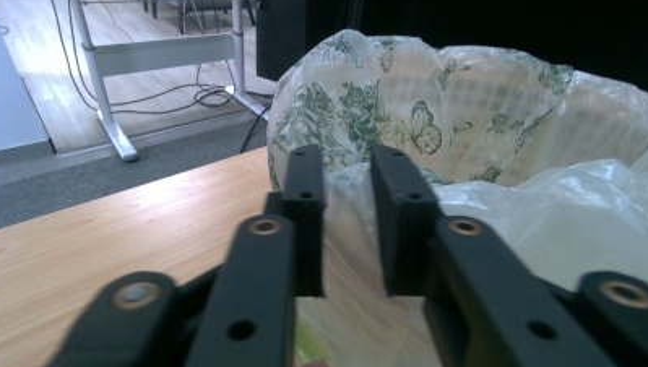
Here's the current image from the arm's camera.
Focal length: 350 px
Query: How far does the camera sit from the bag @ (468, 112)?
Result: Maybe 0.274 meters.
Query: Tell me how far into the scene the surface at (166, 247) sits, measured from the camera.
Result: The camera is 0.423 meters from the surface at (166, 247).
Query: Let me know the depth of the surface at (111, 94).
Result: 2.093 meters or so.
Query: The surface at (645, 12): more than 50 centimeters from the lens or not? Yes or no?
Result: Yes.
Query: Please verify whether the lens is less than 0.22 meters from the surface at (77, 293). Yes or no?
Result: No.
